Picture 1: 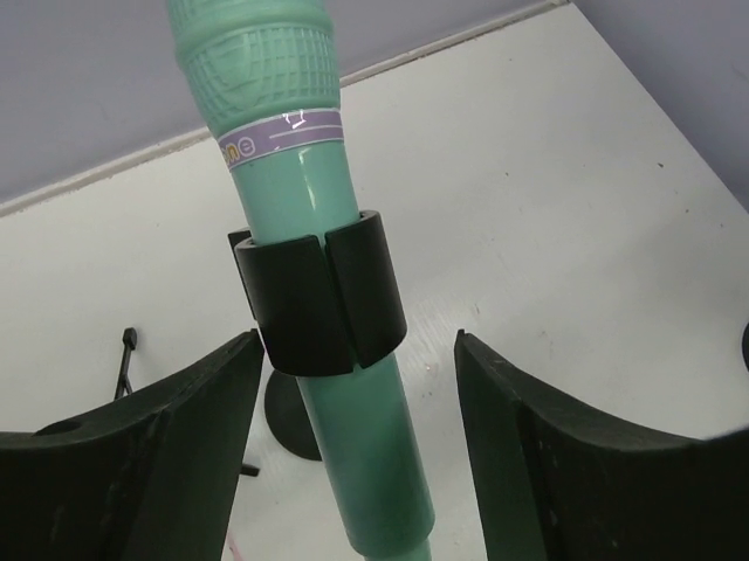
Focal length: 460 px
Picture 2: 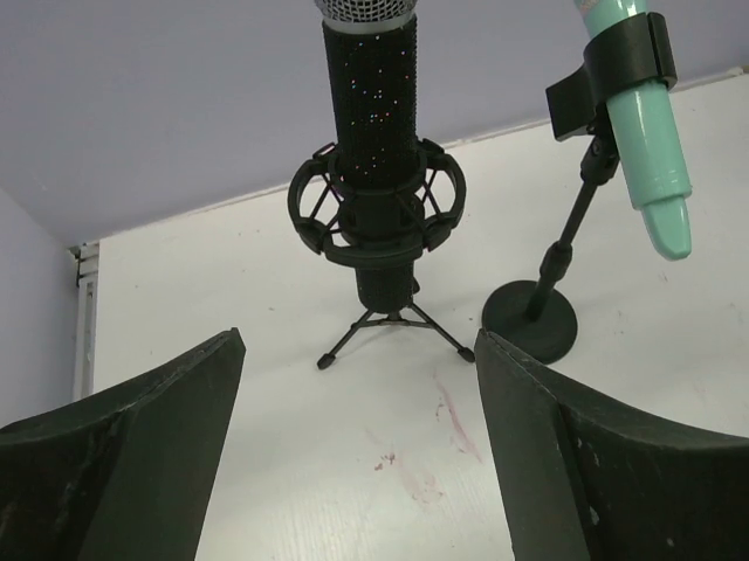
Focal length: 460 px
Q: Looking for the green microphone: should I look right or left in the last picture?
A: right
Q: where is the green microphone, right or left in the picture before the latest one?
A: left
